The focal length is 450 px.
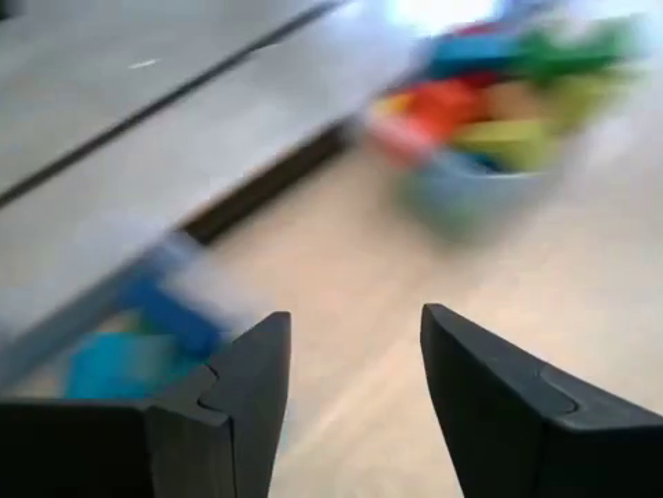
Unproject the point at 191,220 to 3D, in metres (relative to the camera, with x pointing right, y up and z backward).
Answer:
(-0.104, 0.021, -0.324)

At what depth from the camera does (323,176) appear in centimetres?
35.6

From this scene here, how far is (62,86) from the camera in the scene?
4.403 ft

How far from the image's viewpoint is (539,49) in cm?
30.7

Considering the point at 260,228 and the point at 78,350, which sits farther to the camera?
the point at 260,228

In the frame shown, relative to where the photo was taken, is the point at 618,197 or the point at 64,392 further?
the point at 618,197

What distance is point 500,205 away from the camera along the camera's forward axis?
301 millimetres

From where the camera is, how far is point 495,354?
8.1 centimetres

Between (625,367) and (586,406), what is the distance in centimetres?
25.5

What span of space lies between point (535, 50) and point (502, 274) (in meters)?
0.15

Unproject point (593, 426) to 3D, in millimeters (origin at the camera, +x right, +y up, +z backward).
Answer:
(32, -22, -56)

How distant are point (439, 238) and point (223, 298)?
0.517 ft

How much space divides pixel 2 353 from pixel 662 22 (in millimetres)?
613

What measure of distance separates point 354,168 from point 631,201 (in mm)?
202

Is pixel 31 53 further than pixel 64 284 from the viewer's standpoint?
Yes

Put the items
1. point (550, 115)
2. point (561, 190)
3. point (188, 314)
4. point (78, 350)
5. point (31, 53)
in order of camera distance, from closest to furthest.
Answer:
point (188, 314) → point (78, 350) → point (550, 115) → point (561, 190) → point (31, 53)

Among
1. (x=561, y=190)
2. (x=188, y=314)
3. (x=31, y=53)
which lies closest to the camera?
(x=188, y=314)

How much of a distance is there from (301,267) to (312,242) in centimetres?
2.2

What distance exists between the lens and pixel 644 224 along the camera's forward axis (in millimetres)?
324

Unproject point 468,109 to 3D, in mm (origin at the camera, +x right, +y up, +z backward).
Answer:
(91, 93, -306)

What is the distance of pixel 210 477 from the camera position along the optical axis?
0.05 metres

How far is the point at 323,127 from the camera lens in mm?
358

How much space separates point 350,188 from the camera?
0.35m
